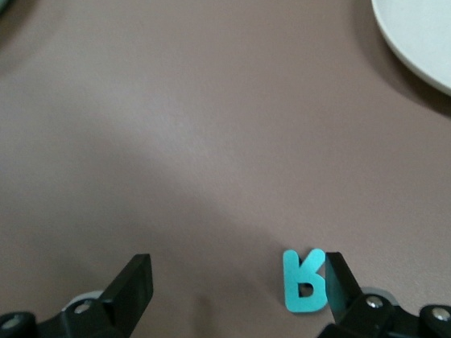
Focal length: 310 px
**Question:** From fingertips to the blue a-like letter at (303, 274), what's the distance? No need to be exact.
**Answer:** 4cm

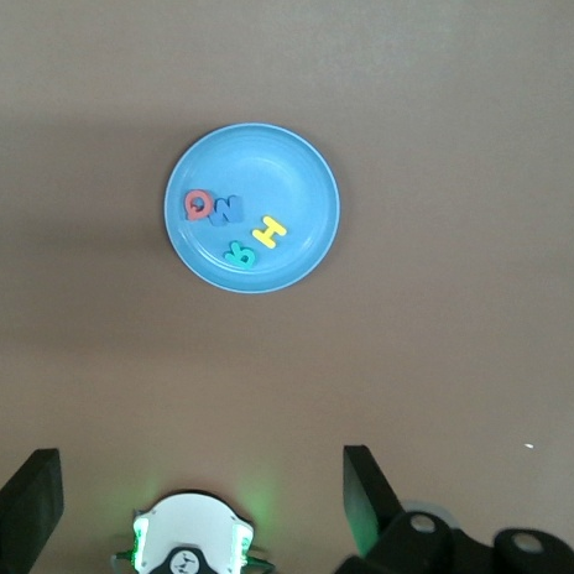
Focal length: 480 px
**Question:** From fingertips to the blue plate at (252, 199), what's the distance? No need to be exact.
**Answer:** 42cm

